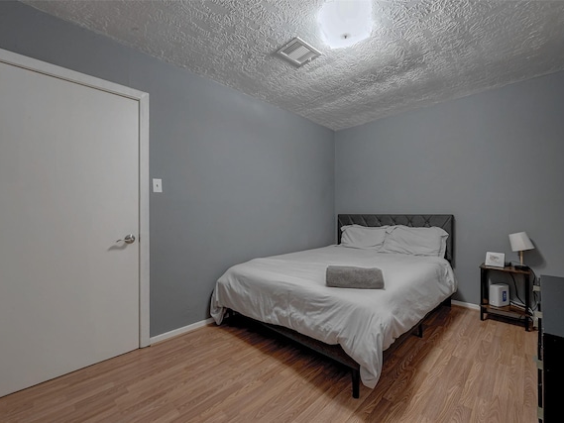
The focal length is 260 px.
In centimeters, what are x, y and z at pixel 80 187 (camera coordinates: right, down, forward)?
(-152, -18, 200)

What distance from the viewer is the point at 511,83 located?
8.88 ft

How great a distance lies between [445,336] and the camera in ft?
7.66

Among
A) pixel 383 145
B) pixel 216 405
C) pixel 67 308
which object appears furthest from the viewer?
pixel 383 145

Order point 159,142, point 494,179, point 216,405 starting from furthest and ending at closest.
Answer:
point 494,179 > point 159,142 > point 216,405

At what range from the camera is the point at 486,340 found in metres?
2.24

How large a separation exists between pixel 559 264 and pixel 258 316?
3.04 metres

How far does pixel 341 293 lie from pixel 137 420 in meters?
1.41

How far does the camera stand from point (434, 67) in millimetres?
2440

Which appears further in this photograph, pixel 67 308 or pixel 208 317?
pixel 208 317

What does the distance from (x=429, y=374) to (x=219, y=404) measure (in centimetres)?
145

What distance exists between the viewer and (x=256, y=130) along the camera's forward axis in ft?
10.5

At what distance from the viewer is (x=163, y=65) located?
96.0 inches

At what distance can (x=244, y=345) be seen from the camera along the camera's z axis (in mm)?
2294

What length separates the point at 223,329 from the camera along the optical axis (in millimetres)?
2628

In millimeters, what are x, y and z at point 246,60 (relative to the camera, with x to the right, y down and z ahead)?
(-325, -1408, 2403)

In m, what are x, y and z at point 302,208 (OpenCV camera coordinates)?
(0.33, -0.05, 3.86)

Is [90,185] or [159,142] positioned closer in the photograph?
[90,185]

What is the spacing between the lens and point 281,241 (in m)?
3.53

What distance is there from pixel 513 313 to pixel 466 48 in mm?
2663

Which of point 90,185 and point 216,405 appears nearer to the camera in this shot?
point 216,405

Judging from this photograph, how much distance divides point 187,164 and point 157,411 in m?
1.97

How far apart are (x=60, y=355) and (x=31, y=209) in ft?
3.49
